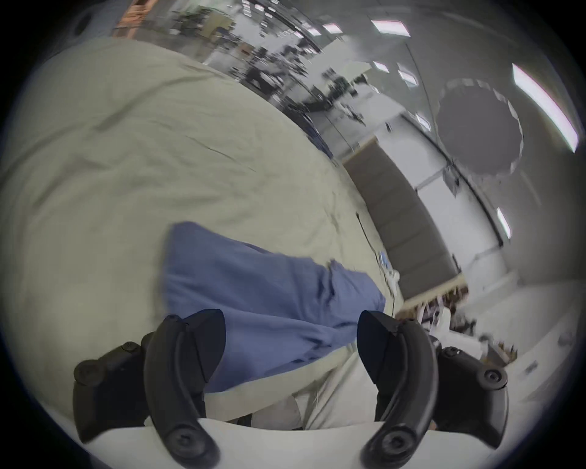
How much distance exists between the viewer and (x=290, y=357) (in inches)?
6.80

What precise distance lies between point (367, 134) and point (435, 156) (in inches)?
195.68

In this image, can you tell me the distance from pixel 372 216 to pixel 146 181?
1.156 meters

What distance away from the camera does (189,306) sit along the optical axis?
127mm

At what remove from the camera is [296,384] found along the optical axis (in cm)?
17.0

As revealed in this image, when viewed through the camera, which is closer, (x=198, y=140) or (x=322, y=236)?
(x=198, y=140)

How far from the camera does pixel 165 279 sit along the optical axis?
12.5 centimetres

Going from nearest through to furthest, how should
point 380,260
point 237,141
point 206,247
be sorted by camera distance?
point 206,247
point 237,141
point 380,260

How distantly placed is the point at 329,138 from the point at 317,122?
814 millimetres

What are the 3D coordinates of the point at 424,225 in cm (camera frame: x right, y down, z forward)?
(76.3, -5.5, 82.0)

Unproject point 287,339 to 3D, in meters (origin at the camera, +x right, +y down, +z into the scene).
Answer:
(-0.006, 0.123, 0.181)

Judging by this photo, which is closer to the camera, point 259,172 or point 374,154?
point 259,172

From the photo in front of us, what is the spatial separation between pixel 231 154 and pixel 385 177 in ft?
3.585

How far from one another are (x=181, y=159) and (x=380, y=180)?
1.189 m

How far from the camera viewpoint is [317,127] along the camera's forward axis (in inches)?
135.13

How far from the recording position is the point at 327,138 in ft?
10.187

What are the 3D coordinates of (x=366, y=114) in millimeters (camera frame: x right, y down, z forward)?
(1349, -2236, 2505)

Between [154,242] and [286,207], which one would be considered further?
[286,207]

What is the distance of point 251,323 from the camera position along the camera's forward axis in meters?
0.161

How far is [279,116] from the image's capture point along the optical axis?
75.0 centimetres

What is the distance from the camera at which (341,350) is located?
26.8 centimetres

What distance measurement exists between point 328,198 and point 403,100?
9.716 meters

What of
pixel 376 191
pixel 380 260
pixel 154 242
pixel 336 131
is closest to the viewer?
pixel 154 242
